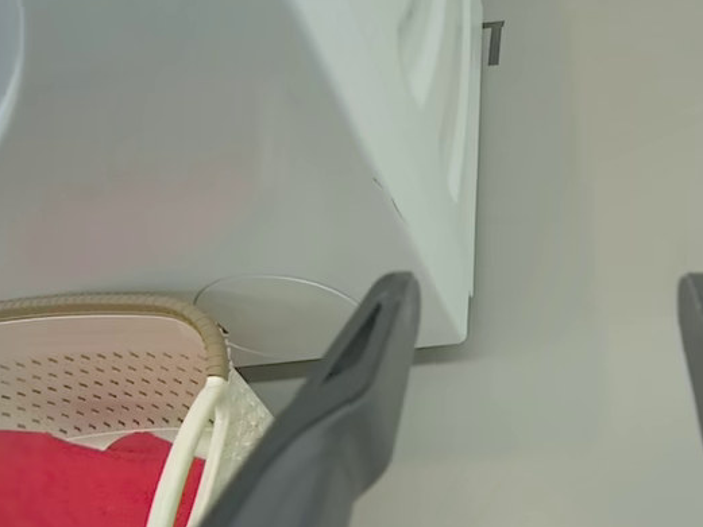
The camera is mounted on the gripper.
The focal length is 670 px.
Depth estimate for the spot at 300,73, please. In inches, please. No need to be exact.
about 11 in
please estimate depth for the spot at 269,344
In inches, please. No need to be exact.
about 18 in
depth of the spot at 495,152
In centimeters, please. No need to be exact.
about 61 cm
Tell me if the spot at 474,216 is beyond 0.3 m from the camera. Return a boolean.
true
